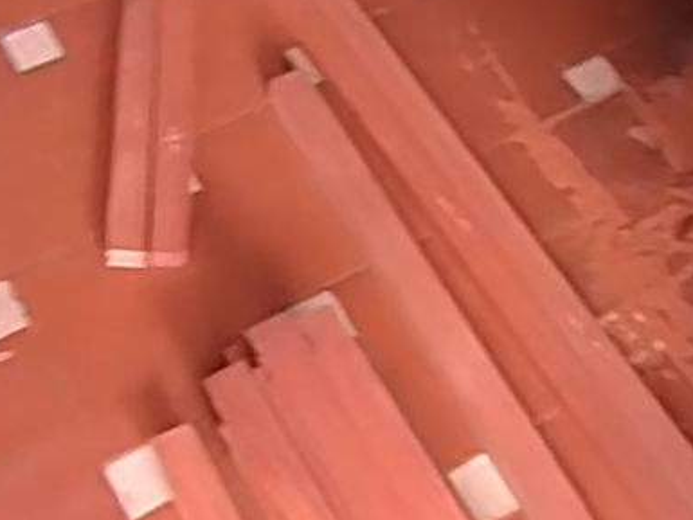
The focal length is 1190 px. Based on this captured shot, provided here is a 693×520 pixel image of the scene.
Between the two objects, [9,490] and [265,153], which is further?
[265,153]

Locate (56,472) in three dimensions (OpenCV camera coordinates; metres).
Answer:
(-0.356, 0.260, 1.468)

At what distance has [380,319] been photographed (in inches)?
64.15

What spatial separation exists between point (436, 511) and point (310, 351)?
0.230 m

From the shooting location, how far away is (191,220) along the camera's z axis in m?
1.632

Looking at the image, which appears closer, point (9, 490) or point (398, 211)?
point (9, 490)

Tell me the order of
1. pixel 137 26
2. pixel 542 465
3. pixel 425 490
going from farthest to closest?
pixel 137 26 → pixel 542 465 → pixel 425 490

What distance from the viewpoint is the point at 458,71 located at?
182.4 centimetres

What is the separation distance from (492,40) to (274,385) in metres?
0.715

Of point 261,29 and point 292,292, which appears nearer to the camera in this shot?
point 292,292

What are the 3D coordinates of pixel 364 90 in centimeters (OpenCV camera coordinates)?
(2.7, -25.5, 178.6)

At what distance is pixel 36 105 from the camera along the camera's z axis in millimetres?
1751

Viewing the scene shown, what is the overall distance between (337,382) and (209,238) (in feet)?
1.106

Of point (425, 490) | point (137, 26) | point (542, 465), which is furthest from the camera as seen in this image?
point (137, 26)

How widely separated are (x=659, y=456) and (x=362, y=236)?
48.1 cm

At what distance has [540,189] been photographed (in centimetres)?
174.3

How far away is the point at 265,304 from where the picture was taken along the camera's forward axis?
1590 mm

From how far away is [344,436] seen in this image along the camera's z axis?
1.392 metres

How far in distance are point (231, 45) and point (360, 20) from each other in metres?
0.216

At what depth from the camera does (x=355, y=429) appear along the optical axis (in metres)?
1.392

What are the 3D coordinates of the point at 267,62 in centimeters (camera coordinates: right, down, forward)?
(-12.0, -29.9, 178.1)

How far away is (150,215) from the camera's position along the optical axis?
1.618 m

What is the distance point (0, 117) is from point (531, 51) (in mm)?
815
